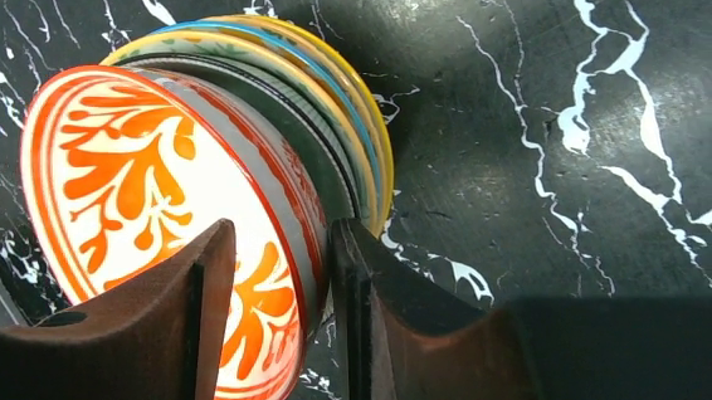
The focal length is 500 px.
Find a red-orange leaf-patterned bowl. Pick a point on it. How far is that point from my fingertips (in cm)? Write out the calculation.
Where the fingertips would meet: at (283, 227), depth ≈ 14.9 cm
Red-orange leaf-patterned bowl: at (137, 160), depth ≈ 18.9 cm
Ahead = object depth - fingertip depth = 18.9 - 14.9 = 4.0 cm
Right of the fingertips ≈ -5.8 cm
Down from the fingertips ≈ -2.1 cm
Total distance = sqrt(ahead^2 + right^2 + down^2) = sqrt(4.0^2 + (-5.8)^2 + (-2.1)^2) = 7.4 cm
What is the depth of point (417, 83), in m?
0.230
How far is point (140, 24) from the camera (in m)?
0.276
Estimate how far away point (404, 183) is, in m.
0.248
